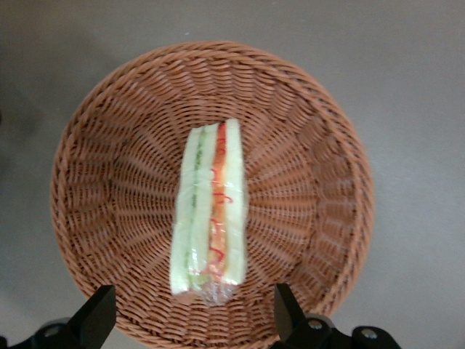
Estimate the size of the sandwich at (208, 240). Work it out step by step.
True span ≈ 15.3 cm
Opposite edges: (207, 305), (210, 124)
Span in pixels = sqrt((210 - 207)^2 + (305 - 124)^2) = 181 px
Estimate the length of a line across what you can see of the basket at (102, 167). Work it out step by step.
True span ≈ 29.0 cm
Opposite edges: (51, 195), (373, 195)
Span in pixels = 373 - 51 = 322 px
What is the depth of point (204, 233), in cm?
20.1
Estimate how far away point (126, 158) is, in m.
0.296
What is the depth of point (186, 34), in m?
0.288
